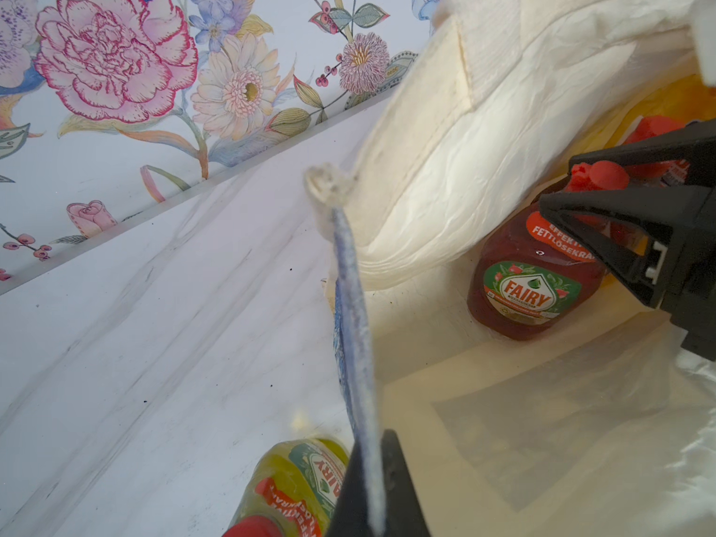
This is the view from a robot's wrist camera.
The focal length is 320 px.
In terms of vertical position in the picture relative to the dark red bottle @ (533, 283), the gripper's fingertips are further down.
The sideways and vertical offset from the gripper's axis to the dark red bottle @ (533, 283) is 11.4cm to the right and 2.5cm down.
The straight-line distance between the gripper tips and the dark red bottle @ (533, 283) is 18.5cm.
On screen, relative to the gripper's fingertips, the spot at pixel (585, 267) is higher.
